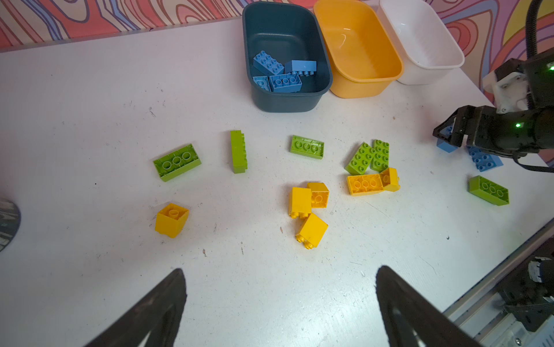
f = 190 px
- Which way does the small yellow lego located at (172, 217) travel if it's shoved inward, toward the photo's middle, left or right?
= right
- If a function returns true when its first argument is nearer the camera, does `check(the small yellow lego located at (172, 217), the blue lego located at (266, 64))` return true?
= yes
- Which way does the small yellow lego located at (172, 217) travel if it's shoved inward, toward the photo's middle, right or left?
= right
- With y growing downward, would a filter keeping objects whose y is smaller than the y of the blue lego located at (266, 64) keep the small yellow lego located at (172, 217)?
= no
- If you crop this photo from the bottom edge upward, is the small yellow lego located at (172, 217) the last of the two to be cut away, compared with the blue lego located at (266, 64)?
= no
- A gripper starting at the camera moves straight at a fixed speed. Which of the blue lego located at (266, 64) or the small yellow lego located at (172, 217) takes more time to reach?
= the blue lego
